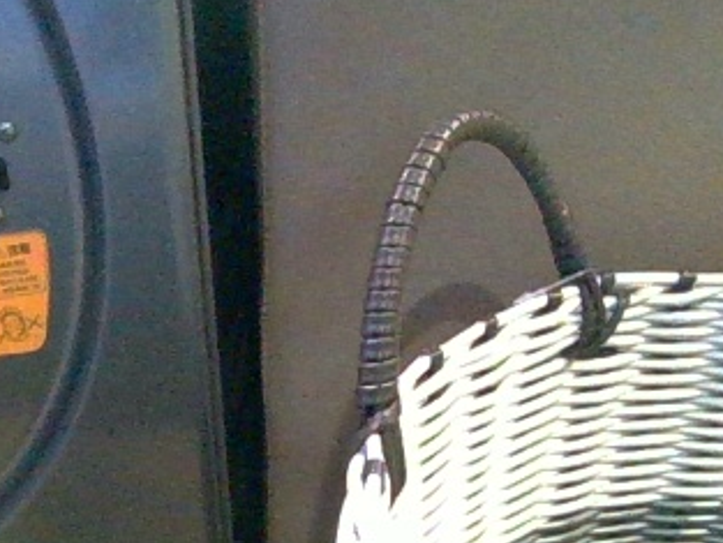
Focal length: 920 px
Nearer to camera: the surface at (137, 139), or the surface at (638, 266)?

the surface at (137, 139)

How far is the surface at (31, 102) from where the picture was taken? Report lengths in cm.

approximately 36.9 centimeters

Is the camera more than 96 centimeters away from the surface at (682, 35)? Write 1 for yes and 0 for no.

0

